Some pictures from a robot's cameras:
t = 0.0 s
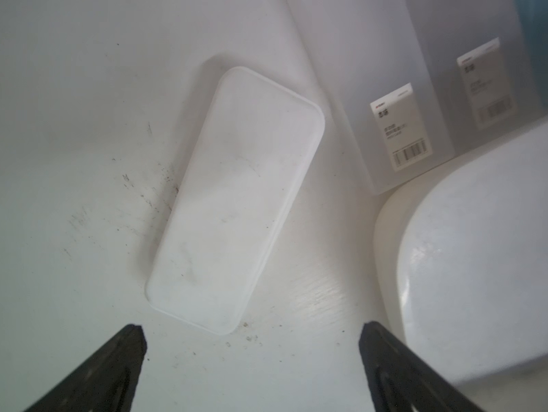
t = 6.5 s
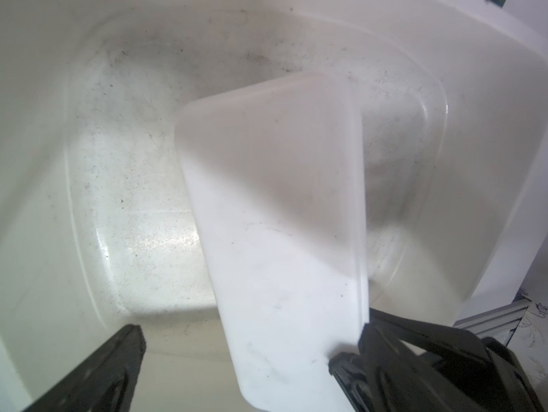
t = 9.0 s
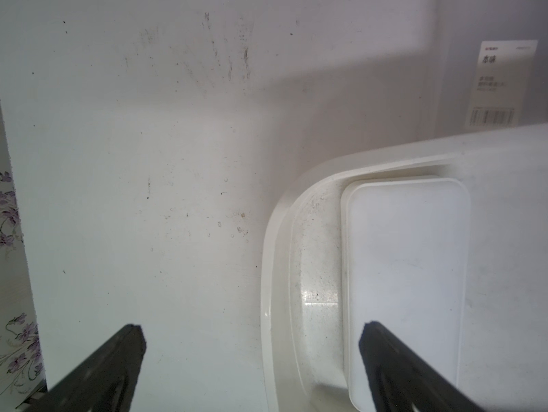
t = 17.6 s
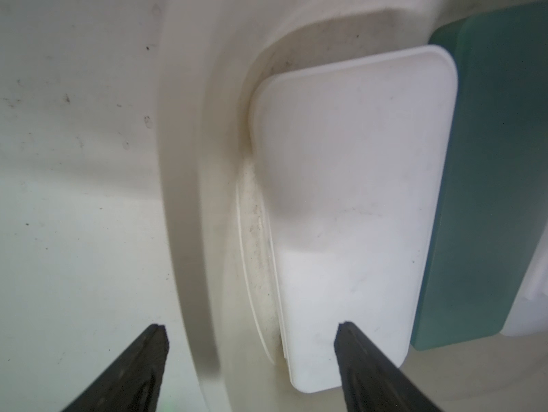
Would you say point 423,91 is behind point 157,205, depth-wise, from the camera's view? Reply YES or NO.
NO

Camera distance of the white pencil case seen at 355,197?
From where the picture was taken, the white pencil case seen at 355,197 is about 11.8 centimetres away.

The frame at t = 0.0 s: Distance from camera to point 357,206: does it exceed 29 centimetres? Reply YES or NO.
NO

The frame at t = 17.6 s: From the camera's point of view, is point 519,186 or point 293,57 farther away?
For point 293,57 versus point 519,186, the deeper object is point 519,186.

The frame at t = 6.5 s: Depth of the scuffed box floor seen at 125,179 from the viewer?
In camera coordinates, the scuffed box floor seen at 125,179 has a depth of 15.3 centimetres.

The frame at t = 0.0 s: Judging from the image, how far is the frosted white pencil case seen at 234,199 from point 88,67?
Point 88,67 lies at a distance from the frosted white pencil case seen at 234,199 of about 16.7 centimetres.

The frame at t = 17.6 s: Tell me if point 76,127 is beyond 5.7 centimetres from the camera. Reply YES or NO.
YES

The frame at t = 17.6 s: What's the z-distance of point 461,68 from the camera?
Relative to the camera, point 461,68 sits at a depth of 10.6 centimetres.

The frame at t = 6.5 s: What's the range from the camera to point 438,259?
The distance from the camera to point 438,259 is 27.6 centimetres.

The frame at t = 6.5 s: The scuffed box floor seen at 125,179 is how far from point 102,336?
A string stretched from point 102,336 to the scuffed box floor seen at 125,179 would measure 12.1 centimetres.

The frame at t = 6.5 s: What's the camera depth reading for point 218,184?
The depth of point 218,184 is 10.4 centimetres.

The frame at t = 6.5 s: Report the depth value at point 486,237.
Looking through the camera, point 486,237 is about 23.8 centimetres away.

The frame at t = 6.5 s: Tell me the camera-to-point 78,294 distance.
The z-distance from the camera to point 78,294 is 15.8 centimetres.

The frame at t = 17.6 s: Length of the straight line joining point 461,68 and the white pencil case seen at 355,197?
The distance from point 461,68 to the white pencil case seen at 355,197 is 6.6 centimetres.

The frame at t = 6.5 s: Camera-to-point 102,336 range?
Seen from the camera, point 102,336 lies at a depth of 17.3 centimetres.

